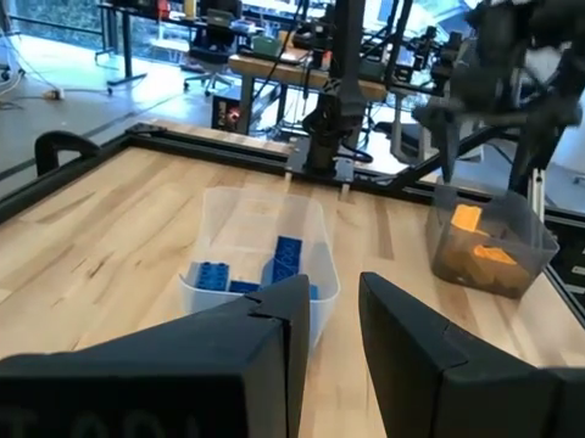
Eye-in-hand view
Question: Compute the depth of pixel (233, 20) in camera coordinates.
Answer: Somewhere near 344cm.

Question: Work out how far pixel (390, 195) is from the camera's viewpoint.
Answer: It's about 74cm away.

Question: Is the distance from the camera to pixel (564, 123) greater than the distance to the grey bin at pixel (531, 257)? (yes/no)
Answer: no

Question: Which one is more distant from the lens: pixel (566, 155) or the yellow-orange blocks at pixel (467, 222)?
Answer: Pixel (566, 155) sits farther back.

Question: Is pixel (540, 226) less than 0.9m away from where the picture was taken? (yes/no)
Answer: yes

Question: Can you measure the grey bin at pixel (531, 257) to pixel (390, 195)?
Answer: Straight line: 30cm.

